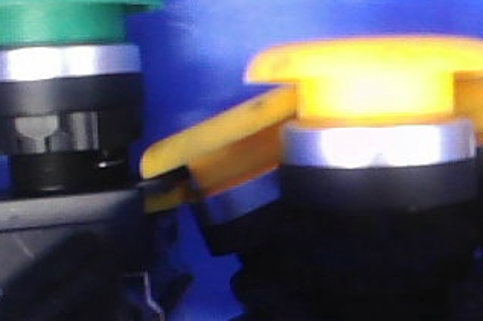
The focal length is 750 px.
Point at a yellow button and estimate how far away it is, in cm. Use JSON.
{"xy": [357, 81], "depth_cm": 10.0}
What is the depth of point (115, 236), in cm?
12.8
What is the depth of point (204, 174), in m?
0.131
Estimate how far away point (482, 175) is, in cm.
12.9
